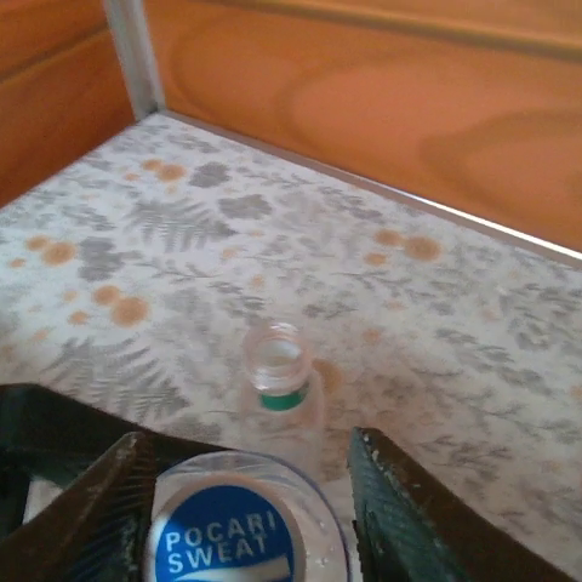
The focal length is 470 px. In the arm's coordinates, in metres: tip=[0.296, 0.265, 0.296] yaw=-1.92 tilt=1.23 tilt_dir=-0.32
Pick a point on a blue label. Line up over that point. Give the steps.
Blue label: at (224, 534)
Where the gripper would land: below the image
Error right in the image: about -0.005 m
Error up in the image: about -0.016 m, after correcting for the viewing angle (in raw pixels, the point is above the landing spot)
Image right, in the arm's axes = (cos(yaw), sin(yaw)) = (cos(-1.92), sin(-1.92)) = (-0.342, -0.940)
Image up, in the arm's axes = (-sin(yaw), cos(yaw)) = (0.940, -0.342)
Move = error right * image right + error up * image up = -0.005 * (-0.342, -0.940) + (-0.016) * (0.940, -0.342) = (-0.013, 0.010) m
New position = tip + move = (0.296, 0.265) + (-0.013, 0.010) = (0.283, 0.275) m
Length of the move = sqrt((-0.013)^2 + 0.010^2) = 0.016 m
Lined up to begin with (within 0.02 m)? 0.016 < 0.02, so yes
